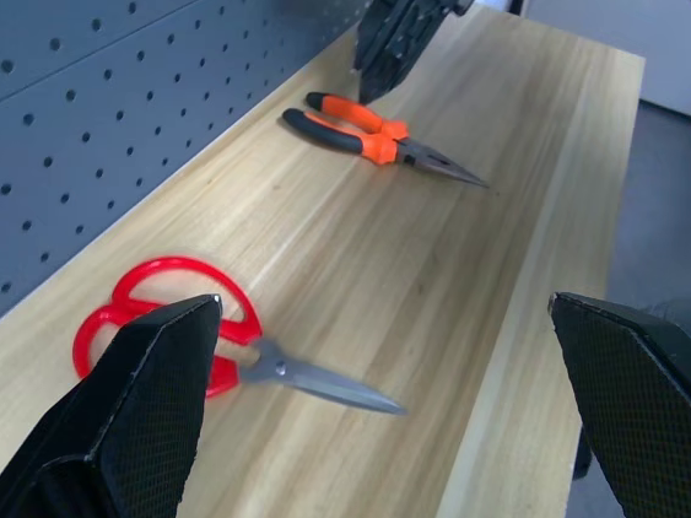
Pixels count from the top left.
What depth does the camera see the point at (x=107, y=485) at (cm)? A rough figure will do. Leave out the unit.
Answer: 6
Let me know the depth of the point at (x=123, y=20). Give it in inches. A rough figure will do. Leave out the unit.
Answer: 10
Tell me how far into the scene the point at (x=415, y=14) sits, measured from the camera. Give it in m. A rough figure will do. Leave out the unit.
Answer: 0.34
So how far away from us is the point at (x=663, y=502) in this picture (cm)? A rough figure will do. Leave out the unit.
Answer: 7
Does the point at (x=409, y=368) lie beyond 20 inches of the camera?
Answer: no
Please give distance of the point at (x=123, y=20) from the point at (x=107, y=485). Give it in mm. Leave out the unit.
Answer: 252
